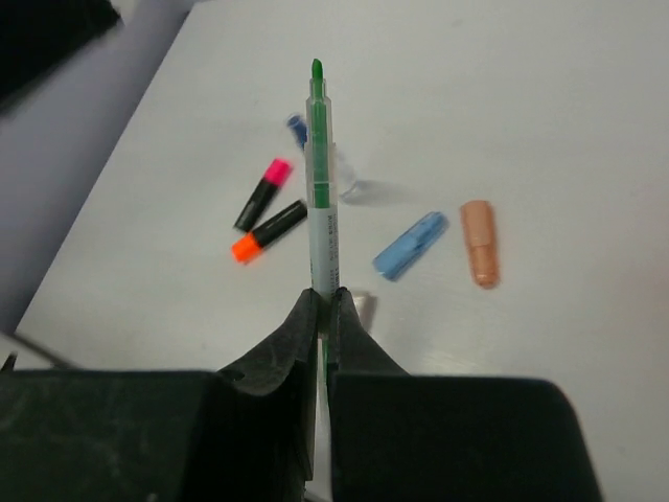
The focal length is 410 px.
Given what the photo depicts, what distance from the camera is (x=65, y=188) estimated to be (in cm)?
71.9

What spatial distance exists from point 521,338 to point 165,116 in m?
0.652

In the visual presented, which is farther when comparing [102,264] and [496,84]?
[102,264]

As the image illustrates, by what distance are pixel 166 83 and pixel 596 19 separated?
26.41 inches

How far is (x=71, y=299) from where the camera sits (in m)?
0.608

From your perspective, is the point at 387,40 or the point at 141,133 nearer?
the point at 387,40

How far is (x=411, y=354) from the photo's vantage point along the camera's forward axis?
372mm

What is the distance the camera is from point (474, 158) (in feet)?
1.393

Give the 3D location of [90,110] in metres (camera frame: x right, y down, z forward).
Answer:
(-0.460, -0.250, 0.737)

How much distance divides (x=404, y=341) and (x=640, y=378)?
0.181 m

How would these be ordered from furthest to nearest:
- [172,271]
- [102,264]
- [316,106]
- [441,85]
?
1. [102,264]
2. [172,271]
3. [441,85]
4. [316,106]

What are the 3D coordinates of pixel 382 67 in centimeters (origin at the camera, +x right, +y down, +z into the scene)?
(5.0, -23.5, 53.2)

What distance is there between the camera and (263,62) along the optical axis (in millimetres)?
645

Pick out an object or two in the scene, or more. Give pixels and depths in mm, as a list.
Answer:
- pink-capped highlighter (262, 192): 511 mm
- thin silver pen (321, 188): 131 mm
- orange-capped highlighter (269, 230): 482 mm

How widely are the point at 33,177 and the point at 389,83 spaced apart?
602mm

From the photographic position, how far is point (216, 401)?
0.035 metres

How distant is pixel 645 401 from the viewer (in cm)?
29.1

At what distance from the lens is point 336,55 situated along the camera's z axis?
0.579m
